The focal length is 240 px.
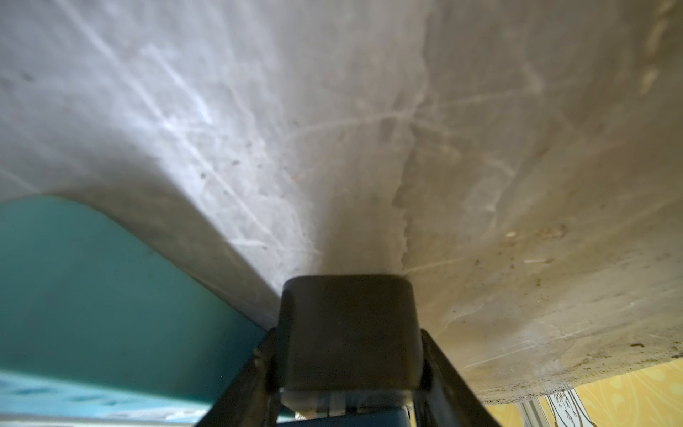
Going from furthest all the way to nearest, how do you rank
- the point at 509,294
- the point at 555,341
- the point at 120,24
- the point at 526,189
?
the point at 555,341 → the point at 509,294 → the point at 526,189 → the point at 120,24

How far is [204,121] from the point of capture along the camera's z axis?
0.04 metres

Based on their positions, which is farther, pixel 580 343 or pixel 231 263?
pixel 580 343

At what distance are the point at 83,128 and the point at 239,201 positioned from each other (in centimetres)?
2.8

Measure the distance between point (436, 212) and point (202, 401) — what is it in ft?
0.28

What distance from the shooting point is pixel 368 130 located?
0.04 m

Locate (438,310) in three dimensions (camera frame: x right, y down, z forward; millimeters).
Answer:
(41, 40, 100)

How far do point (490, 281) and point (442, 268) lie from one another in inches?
0.87

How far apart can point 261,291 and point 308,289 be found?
21 millimetres

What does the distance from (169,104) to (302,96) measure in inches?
0.88

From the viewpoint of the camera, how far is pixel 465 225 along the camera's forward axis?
60 mm

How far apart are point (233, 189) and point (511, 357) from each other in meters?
0.20

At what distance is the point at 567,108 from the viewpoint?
4.3 cm

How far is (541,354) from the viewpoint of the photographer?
0.17m

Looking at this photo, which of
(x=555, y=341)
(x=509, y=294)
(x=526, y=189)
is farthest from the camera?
(x=555, y=341)

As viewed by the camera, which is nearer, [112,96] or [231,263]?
[112,96]

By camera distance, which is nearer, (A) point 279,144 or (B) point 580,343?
(A) point 279,144

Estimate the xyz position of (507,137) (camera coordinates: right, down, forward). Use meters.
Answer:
(0.032, -0.013, 0.045)

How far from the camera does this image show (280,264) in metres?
0.07

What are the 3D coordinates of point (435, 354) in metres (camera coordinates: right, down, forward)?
(0.029, 0.042, 0.074)

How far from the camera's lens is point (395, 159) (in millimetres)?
48

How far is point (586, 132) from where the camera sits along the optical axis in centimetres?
4.6

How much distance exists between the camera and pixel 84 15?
0.107ft
